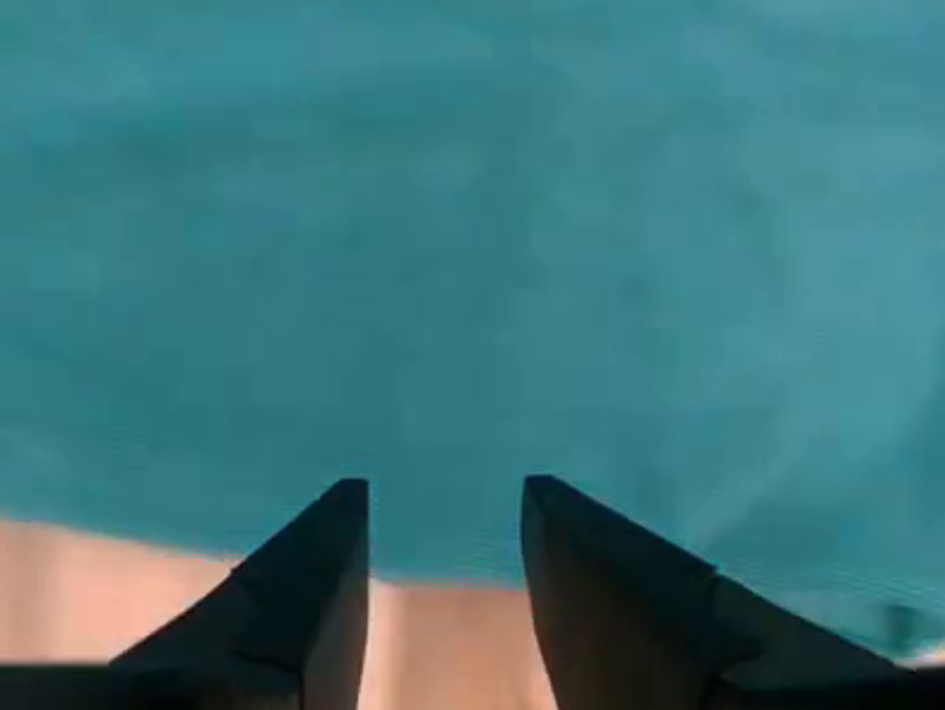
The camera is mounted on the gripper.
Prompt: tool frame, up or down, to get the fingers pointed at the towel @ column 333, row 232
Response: Up.

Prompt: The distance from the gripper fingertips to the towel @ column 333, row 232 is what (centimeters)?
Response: 7.6 cm.

